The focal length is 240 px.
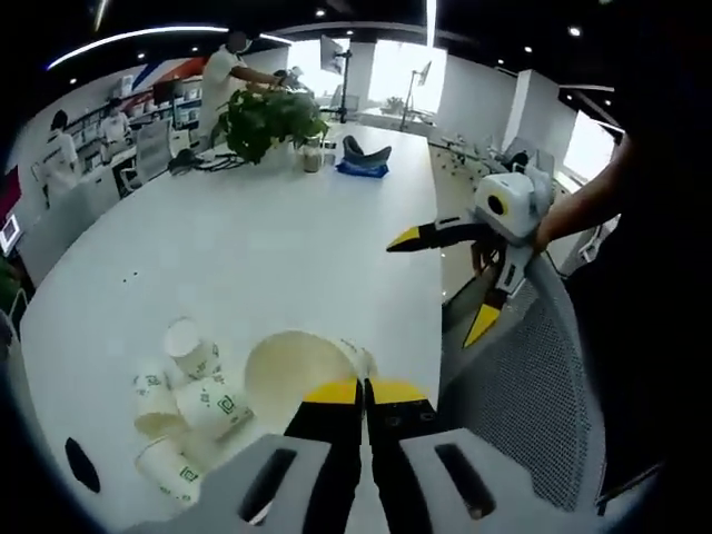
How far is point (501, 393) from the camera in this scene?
8.71 inches

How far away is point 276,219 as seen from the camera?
0.507 meters

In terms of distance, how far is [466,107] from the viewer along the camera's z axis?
3915mm

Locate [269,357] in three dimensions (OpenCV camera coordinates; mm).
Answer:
(-51, 51, 118)

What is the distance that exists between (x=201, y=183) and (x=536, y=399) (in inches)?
39.29

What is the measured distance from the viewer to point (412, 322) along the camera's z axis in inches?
13.43

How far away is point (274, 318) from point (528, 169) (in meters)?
0.378

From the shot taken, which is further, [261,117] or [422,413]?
[261,117]

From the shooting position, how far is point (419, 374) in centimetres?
27.9

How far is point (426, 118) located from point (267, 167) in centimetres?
308.2

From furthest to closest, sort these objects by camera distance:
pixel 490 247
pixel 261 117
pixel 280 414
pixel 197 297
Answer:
1. pixel 261 117
2. pixel 197 297
3. pixel 490 247
4. pixel 280 414

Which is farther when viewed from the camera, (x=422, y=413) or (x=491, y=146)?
(x=491, y=146)

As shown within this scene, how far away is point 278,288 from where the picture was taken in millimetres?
361

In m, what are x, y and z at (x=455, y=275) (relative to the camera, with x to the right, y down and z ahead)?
(0.765, 0.069, 1.805)

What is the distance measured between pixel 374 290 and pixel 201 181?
0.736 metres

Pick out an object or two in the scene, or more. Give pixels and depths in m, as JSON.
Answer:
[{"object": "potted plant", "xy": [266, 117], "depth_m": 0.552}, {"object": "white paper cup", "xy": [292, 373], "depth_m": 0.112}]

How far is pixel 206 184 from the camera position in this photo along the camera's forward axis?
2.123 feet

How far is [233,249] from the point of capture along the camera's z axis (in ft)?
1.364
